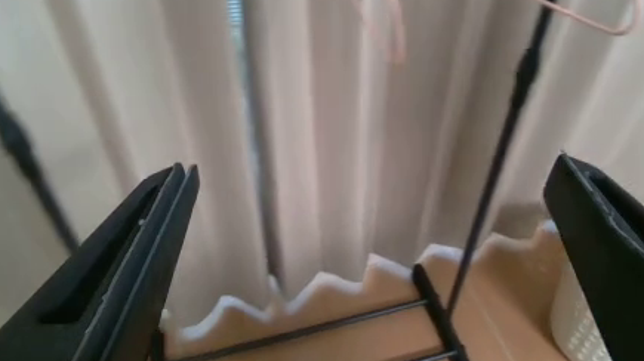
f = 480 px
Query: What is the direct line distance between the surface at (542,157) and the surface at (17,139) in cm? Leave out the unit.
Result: 118.1
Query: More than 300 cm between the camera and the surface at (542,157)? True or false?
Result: false
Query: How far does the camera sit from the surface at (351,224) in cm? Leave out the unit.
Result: 121.4
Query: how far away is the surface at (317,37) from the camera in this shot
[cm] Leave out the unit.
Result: 88.5
